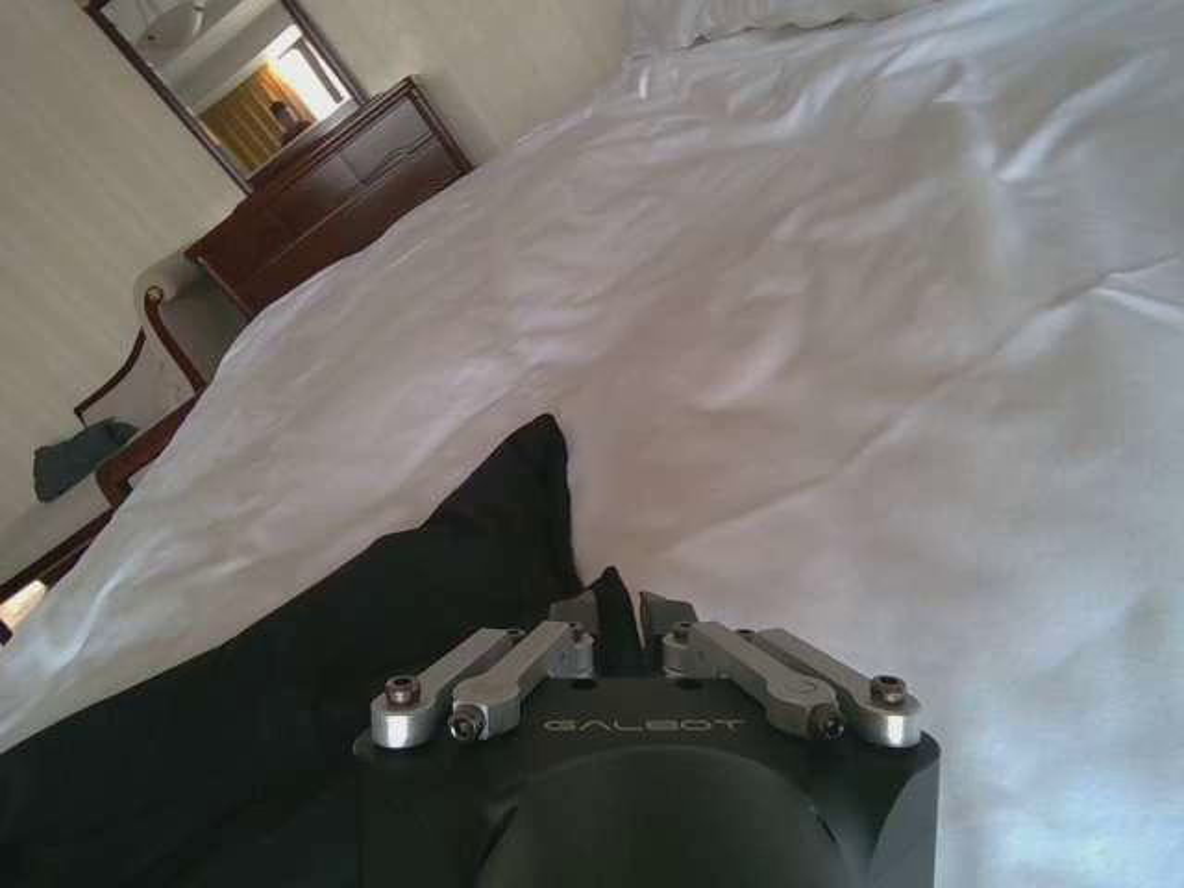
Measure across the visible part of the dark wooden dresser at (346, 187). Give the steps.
Actual span ≈ 111.3 cm
Opposite edges: (215, 278), (441, 123)
Span in the image = sqrt((441 - 215)^2 + (278 - 123)^2) = 274 px
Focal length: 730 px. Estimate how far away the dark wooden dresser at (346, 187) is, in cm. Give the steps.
Distance = focal length * actual span / span in the image = 730 * 111.3 / 274 = 296.5 cm
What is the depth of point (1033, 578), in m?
0.197
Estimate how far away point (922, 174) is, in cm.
35.7
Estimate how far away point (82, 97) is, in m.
2.970
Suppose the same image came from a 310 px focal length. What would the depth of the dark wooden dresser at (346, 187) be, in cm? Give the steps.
Distance = focal length * actual span / span in the image = 310 * 111.3 / 274 = 125.9 cm
